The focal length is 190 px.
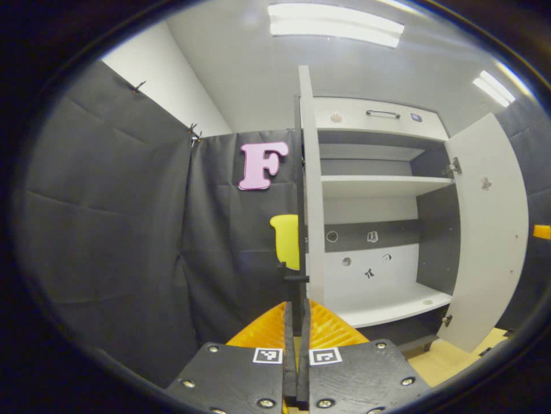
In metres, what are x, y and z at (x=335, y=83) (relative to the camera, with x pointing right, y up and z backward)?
(0.597, 1.531, -1.479)

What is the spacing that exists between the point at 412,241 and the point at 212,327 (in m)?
1.160

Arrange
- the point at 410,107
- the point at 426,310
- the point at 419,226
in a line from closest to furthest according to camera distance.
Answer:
the point at 426,310 < the point at 410,107 < the point at 419,226

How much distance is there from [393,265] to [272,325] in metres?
0.757

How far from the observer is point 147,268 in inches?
23.43

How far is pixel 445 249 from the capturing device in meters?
0.421

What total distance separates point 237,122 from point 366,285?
8.506 feet

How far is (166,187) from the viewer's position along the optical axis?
2.654 ft

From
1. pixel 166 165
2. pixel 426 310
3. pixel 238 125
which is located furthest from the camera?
pixel 238 125

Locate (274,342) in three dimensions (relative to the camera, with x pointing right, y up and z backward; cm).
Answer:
(-0.3, -8.5, -7.5)

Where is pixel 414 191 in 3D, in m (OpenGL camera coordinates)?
(0.507, 0.067, -0.534)

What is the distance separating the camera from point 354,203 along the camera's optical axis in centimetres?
67.9

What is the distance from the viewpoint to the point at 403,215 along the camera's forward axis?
643 mm

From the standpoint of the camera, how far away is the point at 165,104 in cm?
101.9

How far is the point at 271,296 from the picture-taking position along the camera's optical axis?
0.824 metres

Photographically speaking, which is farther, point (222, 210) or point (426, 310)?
point (222, 210)

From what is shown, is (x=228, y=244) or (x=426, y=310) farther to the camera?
(x=228, y=244)

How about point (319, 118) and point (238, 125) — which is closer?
point (319, 118)

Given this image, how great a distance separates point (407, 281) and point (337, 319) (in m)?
0.807

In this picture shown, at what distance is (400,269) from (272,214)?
0.673 metres

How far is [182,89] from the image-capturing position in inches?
46.66

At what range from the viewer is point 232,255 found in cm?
88.2

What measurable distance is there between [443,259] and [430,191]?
0.302m
